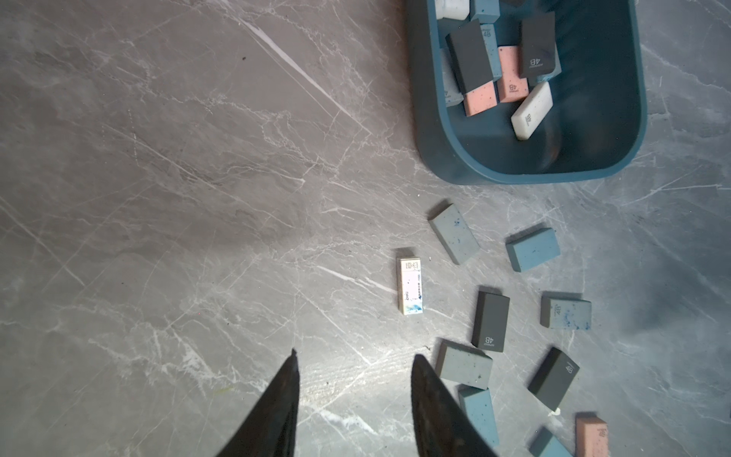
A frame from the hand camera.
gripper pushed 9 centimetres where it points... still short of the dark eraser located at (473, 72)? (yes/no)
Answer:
Yes
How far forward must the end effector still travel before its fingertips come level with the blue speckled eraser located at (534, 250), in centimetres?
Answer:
The blue speckled eraser located at (534, 250) is 13.3 centimetres ahead.
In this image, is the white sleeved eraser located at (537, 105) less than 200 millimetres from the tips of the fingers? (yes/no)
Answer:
No
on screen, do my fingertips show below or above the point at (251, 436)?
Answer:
The fingertips appear above the point at (251, 436) in the picture.
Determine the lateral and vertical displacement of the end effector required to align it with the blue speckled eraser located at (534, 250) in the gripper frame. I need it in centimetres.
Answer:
The sideways and vertical offset from the gripper's axis to the blue speckled eraser located at (534, 250) is 15.9 centimetres to the right and 3.5 centimetres down.
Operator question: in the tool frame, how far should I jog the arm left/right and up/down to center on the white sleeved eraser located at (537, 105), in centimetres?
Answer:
The in-plane displacement from the gripper axis to the white sleeved eraser located at (537, 105) amounts to 15.8 centimetres to the right and 7.4 centimetres up.
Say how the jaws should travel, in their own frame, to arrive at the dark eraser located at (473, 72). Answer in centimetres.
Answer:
The hand-frame displacement from the fingertips to the dark eraser located at (473, 72) is 9.3 centimetres to the right, 9.7 centimetres up and 17.2 centimetres forward.
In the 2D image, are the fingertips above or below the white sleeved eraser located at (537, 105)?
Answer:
The fingertips appear below the white sleeved eraser located at (537, 105) in the 2D image.
